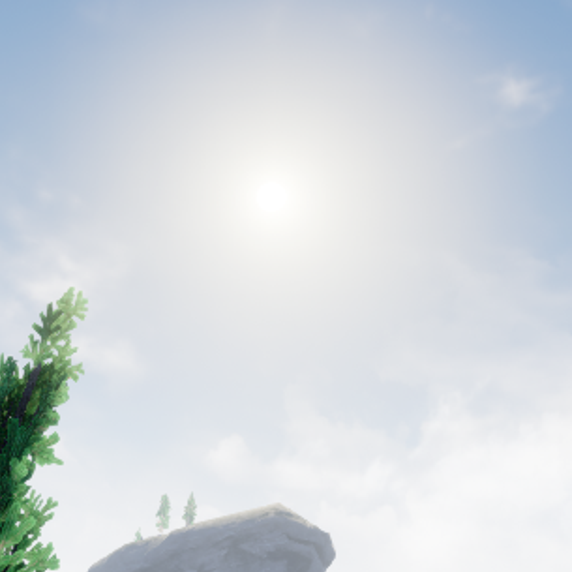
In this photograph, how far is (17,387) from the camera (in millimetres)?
4063

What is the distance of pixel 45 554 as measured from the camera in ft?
11.0

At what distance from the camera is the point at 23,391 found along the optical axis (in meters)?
4.07

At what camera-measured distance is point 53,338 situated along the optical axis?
164 inches
